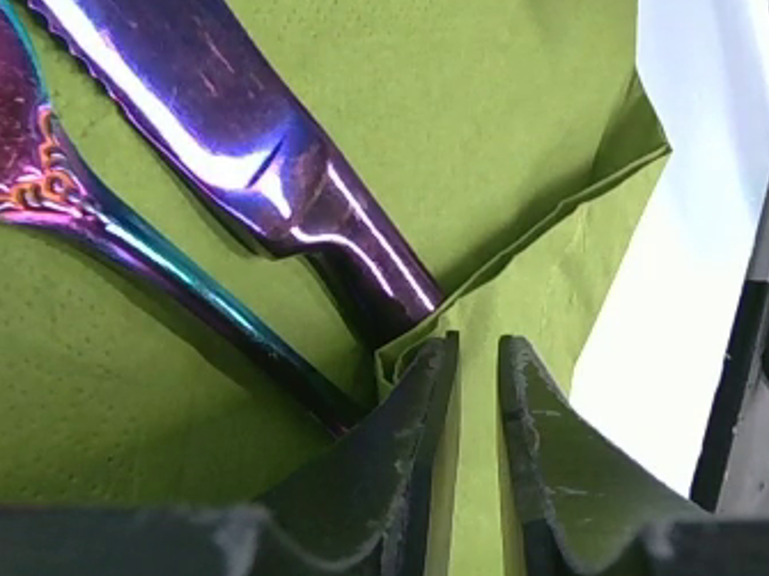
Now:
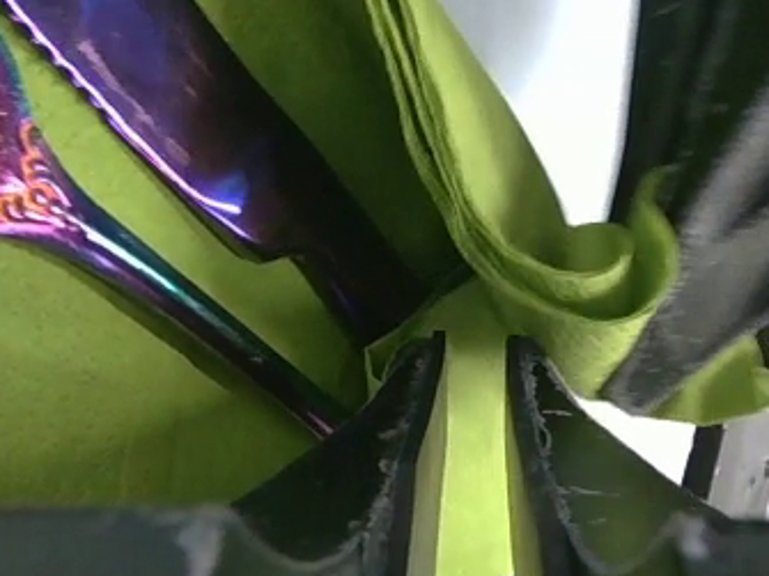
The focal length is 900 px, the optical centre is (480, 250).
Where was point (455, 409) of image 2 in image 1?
[467, 411]
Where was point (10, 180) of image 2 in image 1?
[27, 168]
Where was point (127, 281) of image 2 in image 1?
[143, 272]
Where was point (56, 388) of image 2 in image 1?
[70, 381]
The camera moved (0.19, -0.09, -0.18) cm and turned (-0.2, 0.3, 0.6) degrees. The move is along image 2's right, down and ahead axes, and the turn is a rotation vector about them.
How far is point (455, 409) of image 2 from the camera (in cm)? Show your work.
In image 1: (467, 411)
Lens distortion: small
Corrected for the turn = (467, 411) rotated by (0.2, -0.3, -0.6) degrees = (464, 408)
Disparity in x = 464 - 455 = 9 px, too small to triangulate
Depth by eye ~ 16.8 cm
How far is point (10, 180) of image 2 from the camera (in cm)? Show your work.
In image 1: (27, 168)
Lens distortion: small
Corrected for the turn = (27, 168) rotated by (0.2, -0.3, -0.6) degrees = (20, 169)
Disparity in y = 169 - 180 = -11 px
Pixels from centre = 169 - 250 = -81 px
Depth = (focal length * move down - pixels from centre * move ahead) / disparity = (900 * (-0.09) - (-81) * (-0.18)) / (-11) = (-81 - 14.58) / (-11) = -95.58 / (-11) = 8.7 cm
